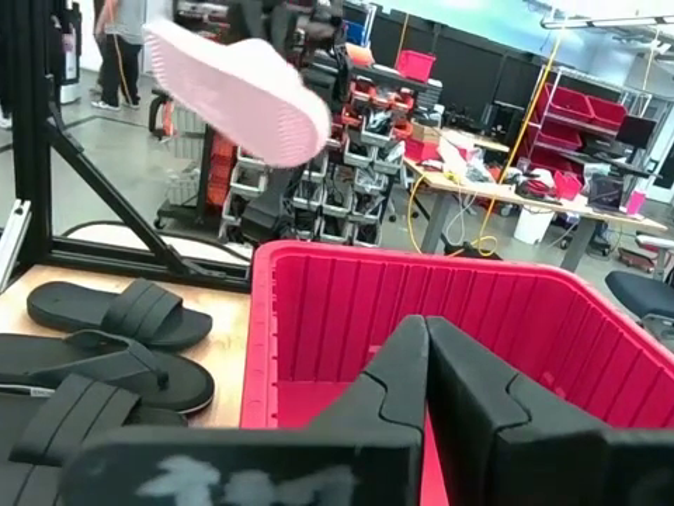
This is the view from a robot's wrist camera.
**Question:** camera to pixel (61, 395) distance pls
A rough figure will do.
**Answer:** The depth is 46 cm.

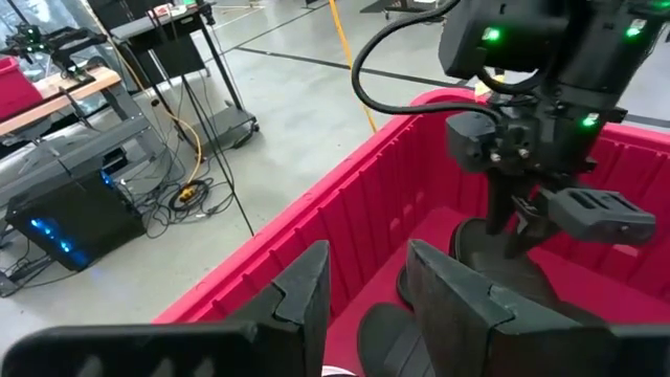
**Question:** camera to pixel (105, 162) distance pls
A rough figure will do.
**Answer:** The depth is 217 cm.

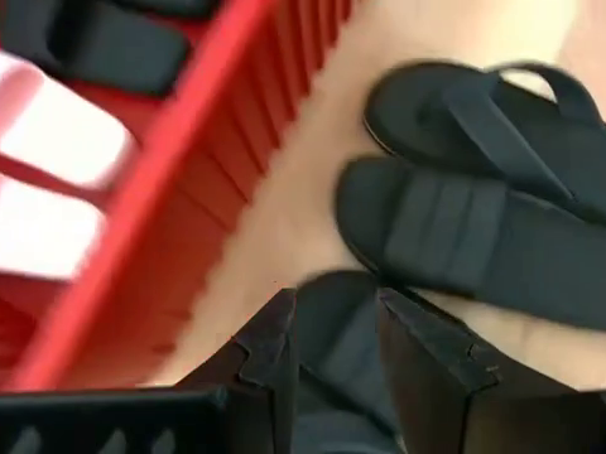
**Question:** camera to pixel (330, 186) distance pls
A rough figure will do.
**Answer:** The depth is 39 cm.

